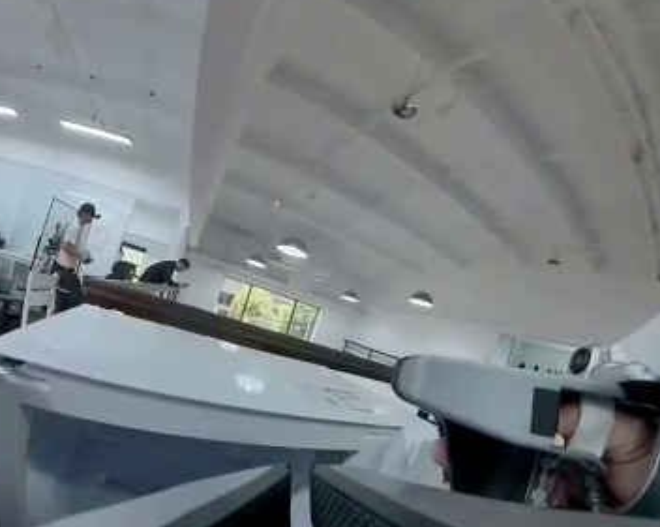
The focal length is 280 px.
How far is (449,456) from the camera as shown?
0.418 ft

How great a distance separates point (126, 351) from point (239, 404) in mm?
116

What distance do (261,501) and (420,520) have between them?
5.1 centimetres

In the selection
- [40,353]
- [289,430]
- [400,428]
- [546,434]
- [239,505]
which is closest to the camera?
[239,505]

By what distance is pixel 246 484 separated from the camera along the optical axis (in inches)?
2.89

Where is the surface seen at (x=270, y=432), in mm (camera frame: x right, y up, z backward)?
(-45, -131, -191)

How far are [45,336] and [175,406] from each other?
124 mm

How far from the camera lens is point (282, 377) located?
30.8cm

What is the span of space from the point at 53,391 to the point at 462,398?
0.230 m

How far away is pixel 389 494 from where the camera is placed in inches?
2.69

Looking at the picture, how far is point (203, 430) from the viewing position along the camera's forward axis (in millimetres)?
163

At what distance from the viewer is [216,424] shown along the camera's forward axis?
16.8 centimetres

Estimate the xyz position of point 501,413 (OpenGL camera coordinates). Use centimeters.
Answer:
(7.7, -6.2, -10.4)

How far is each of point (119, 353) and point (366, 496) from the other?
22.1 centimetres

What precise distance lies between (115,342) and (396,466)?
313mm

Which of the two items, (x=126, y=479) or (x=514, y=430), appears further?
(x=126, y=479)

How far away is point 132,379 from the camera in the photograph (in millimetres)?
147

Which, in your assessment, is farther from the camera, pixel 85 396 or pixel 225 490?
pixel 85 396

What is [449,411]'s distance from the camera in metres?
0.116

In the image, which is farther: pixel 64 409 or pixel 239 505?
pixel 64 409

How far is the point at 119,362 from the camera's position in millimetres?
167

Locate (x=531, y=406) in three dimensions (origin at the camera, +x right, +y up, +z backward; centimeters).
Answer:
(8.9, -5.6, -9.9)

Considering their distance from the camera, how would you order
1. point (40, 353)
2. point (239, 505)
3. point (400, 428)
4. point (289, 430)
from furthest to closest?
1. point (400, 428)
2. point (289, 430)
3. point (40, 353)
4. point (239, 505)
